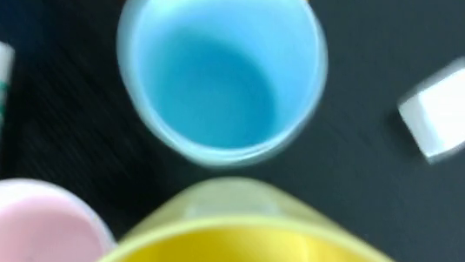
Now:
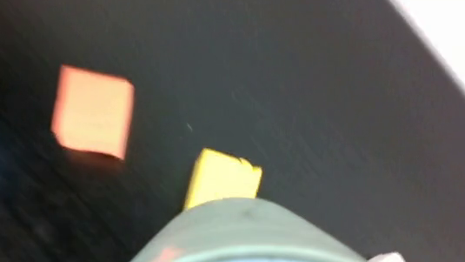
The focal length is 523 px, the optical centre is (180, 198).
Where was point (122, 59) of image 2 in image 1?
out of view
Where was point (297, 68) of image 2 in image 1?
out of view
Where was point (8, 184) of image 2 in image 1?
[48, 11]
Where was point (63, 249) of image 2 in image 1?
[106, 78]
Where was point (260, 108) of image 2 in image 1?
out of view
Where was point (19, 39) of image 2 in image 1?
out of view
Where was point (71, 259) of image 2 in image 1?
[114, 89]
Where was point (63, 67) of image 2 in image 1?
out of view
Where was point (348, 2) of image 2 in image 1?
out of view
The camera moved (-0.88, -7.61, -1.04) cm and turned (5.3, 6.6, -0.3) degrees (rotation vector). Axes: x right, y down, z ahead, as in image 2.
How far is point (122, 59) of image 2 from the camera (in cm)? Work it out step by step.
Same point in image 1: out of view, so can't triangulate
Depth by eye ≈ 35.7 cm
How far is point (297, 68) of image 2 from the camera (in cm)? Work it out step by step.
Same point in image 1: out of view, so can't triangulate
Depth by eye ≈ 37.5 cm
